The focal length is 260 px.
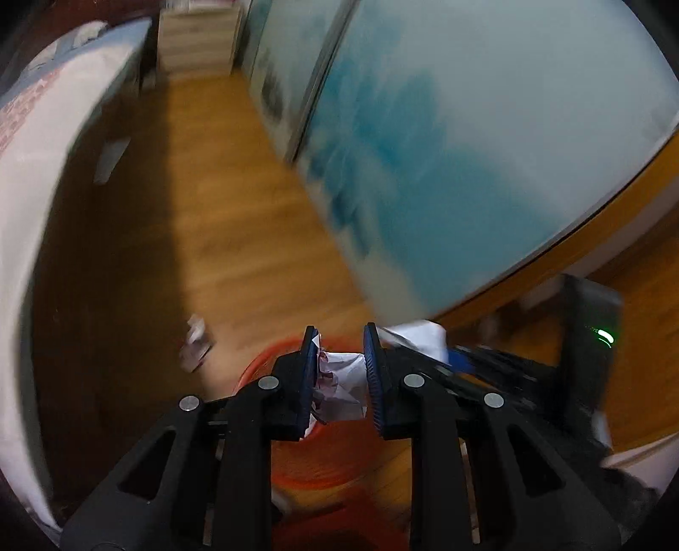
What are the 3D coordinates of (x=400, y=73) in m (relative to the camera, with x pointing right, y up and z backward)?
(0.129, 0.426, -0.429)

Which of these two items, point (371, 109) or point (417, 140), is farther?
point (371, 109)

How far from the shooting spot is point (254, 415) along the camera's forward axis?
61mm

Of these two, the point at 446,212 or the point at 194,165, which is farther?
the point at 194,165

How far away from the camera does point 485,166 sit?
1.207 ft

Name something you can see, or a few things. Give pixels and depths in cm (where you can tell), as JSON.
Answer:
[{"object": "red mesh basket", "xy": [323, 462]}, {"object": "blue-and-white wardrobe door", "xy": [467, 148], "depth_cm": 38.4}, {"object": "wooden floor", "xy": [255, 212], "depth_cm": 80.9}, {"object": "bed", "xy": [47, 170]}]

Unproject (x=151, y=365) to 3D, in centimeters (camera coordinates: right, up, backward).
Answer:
(-46.8, -23.0, -49.6)

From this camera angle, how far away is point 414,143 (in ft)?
1.566

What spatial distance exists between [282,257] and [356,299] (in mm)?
254

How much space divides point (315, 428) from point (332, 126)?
80.6 centimetres

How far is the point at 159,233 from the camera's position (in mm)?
656

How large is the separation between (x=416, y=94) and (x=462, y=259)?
34.7 cm

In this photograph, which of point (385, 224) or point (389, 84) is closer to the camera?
point (389, 84)

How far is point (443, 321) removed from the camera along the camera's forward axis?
0.553 meters

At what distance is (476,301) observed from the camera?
18.37 inches

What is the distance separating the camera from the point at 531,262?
1.137 feet

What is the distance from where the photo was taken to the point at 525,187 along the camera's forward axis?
1.046ft

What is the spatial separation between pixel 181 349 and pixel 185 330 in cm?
5.3
